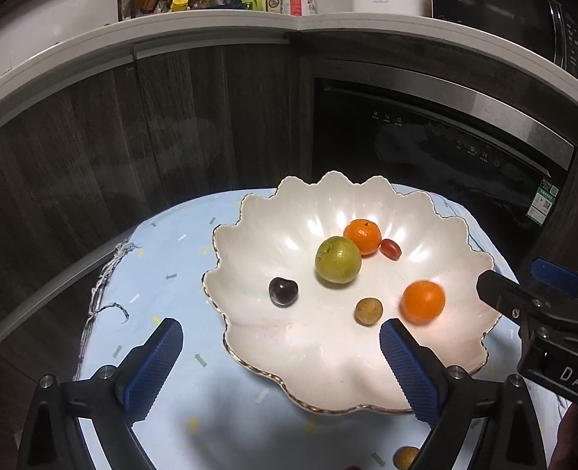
[request] Identify whichever of the point at x=262, y=403 and the dark cherry at x=282, y=291 lies farther from the camera.
[reply] The dark cherry at x=282, y=291
[request] Range to the pale blue cloth at x=155, y=267?
[reply] 0.280 meters
[request] depth from camera for the small red tomato at x=390, y=249
[reply] 0.282 meters
[request] Which is further into the scene, the white scalloped plate at x=284, y=211 or the green fruit at x=338, y=260?
[reply] The white scalloped plate
[request] please estimate depth for the small brown fruit at x=368, y=310
[reply] 0.211 meters
[request] Could you check which is nearer to the camera, the point at x=472, y=130 or the point at x=467, y=341?
[reply] The point at x=467, y=341
